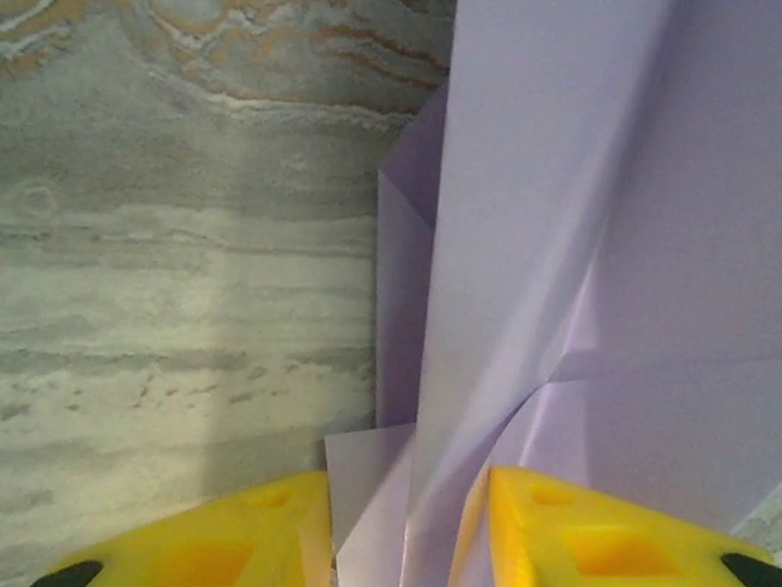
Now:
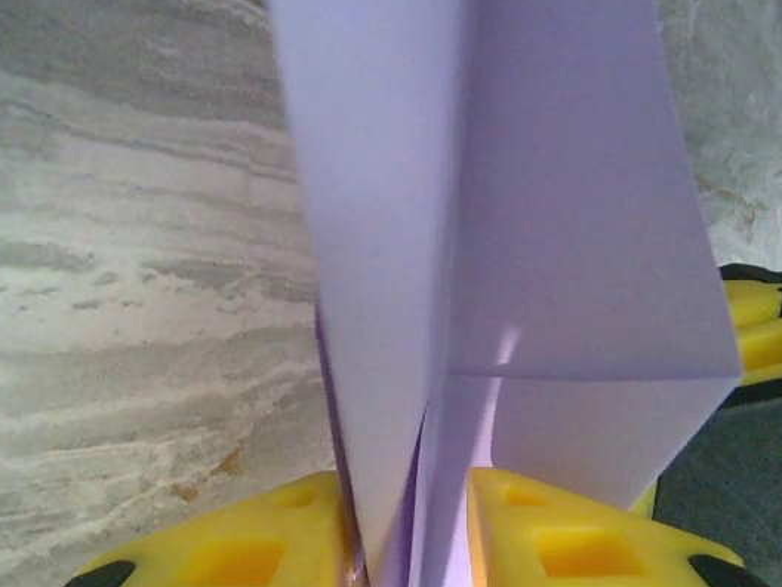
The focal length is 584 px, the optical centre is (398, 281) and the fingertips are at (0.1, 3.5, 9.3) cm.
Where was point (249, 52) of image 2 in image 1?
[370, 153]
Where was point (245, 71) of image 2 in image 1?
[366, 171]
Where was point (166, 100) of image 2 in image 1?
[299, 208]
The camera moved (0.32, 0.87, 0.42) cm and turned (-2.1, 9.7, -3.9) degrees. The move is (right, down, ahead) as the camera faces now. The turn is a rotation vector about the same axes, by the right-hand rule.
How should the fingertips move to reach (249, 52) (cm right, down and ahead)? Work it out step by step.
Match in image 1: (370, 153)
Lens distortion: small
Corrected for the turn = (370, 153) rotated by (2.1, -9.7, 3.9) degrees = (278, 122)
Shift in y = 122 - 52 = 70 px
Pixels from centre = 122 - 281 = -159 px
Depth = (focal length * move down - pixels from centre * move ahead) / shift = (584 * 0.87 - (-159) * 0.42) / 70 = (508.08 - (-66.78)) / 70 = 574.86 / 70 = 8.2 cm
Right of the camera = (x - centre x) * depth / focal length = (249 - 398) * 8.2 / 584 = -2.1 cm
Down from the camera = (y - centre y) * depth / focal length = (52 - 281) * 8.2 / 584 = -3.2 cm
Offset = (right, down, depth) - fingertips = (-2.1, -3.2, 8.2) - (0.1, 3.5, 9.3) = (-2.2, -6.7, -1.1) cm
Between the fingers? no
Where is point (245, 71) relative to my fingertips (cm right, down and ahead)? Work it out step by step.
Match in image 1: (366, 171)
Lens distortion: small
Corrected for the turn = (366, 171) rotated by (2.1, -9.7, 3.9) degrees = (273, 140)
Shift in y = 140 - 71 = 69 px
Pixels from centre = 140 - 281 = -141 px
Depth = (focal length * move down - pixels from centre * move ahead) / shift = (584 * 0.87 - (-141) * 0.42) / 69 = (508.08 - (-59.22)) / 69 = 567.3 / 69 = 8.2 cm
Right of the camera = (x - centre x) * depth / focal length = (245 - 398) * 8.2 / 584 = -2.1 cm
Down from the camera = (y - centre y) * depth / focal length = (71 - 281) * 8.2 / 584 = -2.9 cm
Offset = (right, down, depth) - fingertips = (-2.1, -2.9, 8.2) - (0.1, 3.5, 9.3) = (-2.2, -6.4, -1.1) cm
Between the fingers? no
